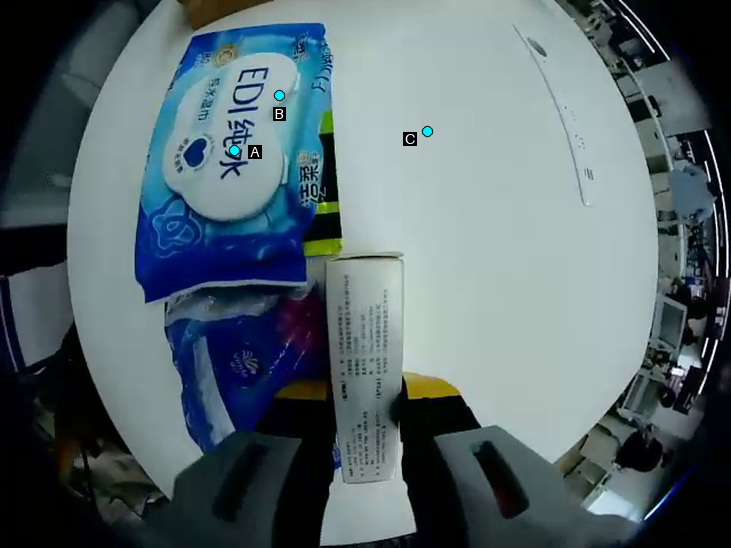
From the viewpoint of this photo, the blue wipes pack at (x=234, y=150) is 3.8 inches away.
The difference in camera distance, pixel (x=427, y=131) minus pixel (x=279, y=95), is 2.0 inches.
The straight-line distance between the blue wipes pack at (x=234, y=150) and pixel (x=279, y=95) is 1.5 inches.
